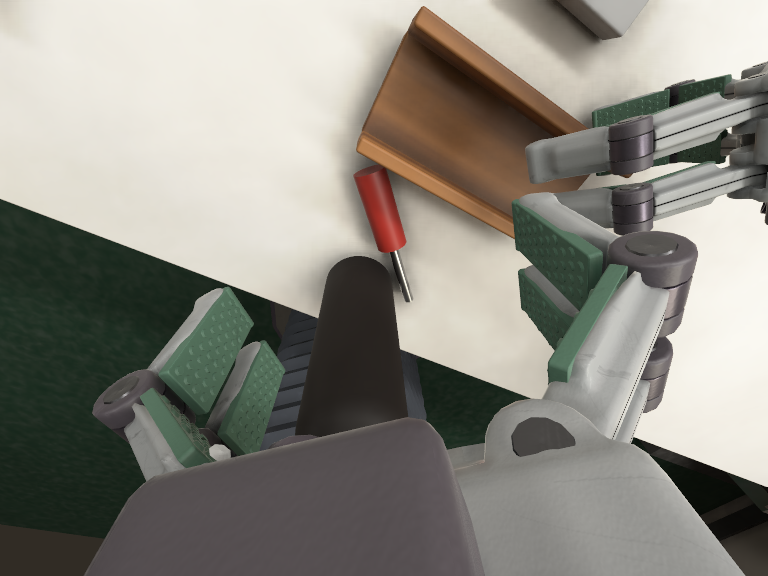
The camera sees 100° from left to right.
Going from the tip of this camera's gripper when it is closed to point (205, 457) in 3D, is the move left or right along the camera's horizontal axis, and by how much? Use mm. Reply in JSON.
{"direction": "left", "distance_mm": 37}

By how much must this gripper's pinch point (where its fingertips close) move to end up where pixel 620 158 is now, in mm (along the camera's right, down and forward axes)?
(108, -62, 10)

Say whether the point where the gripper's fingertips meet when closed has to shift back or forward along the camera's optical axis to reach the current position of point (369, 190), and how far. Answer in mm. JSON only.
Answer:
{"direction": "forward", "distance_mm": 124}

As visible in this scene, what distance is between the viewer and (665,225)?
0.318 m

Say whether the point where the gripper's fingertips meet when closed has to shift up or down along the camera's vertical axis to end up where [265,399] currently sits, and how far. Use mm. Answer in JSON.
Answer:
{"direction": "down", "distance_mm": 42}

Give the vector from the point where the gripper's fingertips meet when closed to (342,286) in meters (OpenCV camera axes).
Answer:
(-0.034, -0.005, 0.137)

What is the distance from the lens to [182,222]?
0.969ft

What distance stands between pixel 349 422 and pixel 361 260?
0.171 m

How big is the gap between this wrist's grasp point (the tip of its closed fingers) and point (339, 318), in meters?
0.106

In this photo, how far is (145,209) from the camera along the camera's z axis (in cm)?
28.7

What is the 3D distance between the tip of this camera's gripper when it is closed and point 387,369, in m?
0.081

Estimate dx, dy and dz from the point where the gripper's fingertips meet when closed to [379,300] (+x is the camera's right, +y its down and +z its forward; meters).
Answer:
(-0.003, 0.006, 0.126)

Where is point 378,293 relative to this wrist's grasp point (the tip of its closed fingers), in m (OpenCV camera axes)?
(-0.004, 0.001, 0.134)

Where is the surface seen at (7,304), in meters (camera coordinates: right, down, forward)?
(-1.535, 0.067, 1.316)

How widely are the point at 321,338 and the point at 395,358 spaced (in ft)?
0.177

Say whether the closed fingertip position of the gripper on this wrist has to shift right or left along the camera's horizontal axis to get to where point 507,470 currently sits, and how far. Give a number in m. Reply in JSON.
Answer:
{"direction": "right", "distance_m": 0.017}

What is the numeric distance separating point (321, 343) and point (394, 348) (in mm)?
51

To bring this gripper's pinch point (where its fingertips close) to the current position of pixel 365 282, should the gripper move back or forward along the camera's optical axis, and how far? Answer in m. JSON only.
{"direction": "forward", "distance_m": 0.140}

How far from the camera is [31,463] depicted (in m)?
1.906

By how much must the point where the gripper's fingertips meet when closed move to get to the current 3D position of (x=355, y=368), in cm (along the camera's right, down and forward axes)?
(-1.6, 4.4, 5.6)
